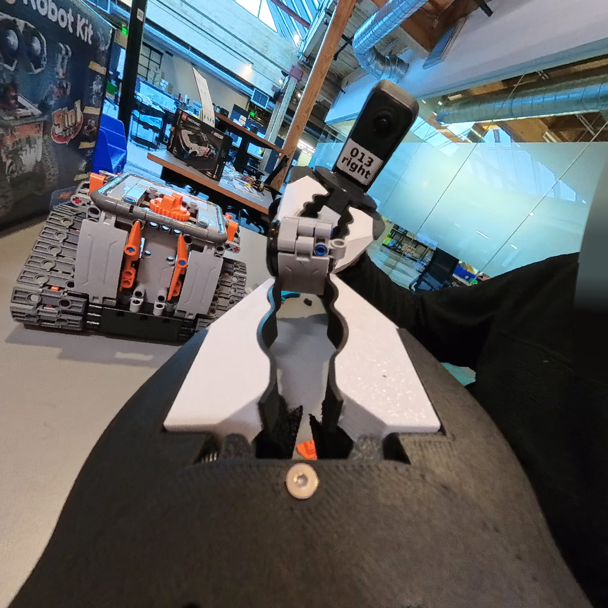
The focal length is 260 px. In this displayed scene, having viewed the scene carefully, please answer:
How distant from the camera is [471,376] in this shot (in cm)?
44.9

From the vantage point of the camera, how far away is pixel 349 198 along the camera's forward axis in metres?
0.233

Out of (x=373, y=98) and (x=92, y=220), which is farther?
(x=373, y=98)

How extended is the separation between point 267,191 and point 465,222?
1790mm

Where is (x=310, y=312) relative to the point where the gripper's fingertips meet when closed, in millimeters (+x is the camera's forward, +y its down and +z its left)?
(270, 30, -10)

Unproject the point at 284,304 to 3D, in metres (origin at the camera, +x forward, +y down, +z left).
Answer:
(0.406, 0.001, 0.031)

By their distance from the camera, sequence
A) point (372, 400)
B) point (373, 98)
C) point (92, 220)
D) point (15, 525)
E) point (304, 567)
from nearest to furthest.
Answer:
point (304, 567) < point (372, 400) < point (15, 525) < point (92, 220) < point (373, 98)

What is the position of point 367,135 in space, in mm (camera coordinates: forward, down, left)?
(232, -153, -57)

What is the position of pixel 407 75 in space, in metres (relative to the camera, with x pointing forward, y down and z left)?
(3.825, -3.426, -1.545)

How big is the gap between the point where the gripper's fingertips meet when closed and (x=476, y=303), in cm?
32.8

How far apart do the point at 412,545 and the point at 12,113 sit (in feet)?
1.249

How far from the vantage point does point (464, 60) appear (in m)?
2.755

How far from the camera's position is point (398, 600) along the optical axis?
0.037 metres

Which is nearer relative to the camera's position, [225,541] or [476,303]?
[225,541]

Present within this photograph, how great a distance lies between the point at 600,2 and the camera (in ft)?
5.450

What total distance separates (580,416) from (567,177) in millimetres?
2265

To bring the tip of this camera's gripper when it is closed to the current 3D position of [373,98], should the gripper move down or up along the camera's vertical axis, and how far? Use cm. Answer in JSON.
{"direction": "up", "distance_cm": 15.3}

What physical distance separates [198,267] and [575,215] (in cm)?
229.8

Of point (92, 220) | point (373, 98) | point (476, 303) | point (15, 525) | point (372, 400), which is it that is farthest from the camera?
point (476, 303)

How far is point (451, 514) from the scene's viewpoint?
0.045 meters

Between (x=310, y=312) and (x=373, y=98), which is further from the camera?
(x=310, y=312)

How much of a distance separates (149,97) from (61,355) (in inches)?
244.40

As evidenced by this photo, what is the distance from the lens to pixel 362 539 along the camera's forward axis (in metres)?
0.042

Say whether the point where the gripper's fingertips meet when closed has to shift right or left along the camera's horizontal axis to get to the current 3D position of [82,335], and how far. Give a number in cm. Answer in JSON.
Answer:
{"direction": "left", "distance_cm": 17.8}

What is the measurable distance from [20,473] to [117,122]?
0.647 metres

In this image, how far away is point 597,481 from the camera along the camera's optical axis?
0.202 metres

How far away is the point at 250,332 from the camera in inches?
3.62
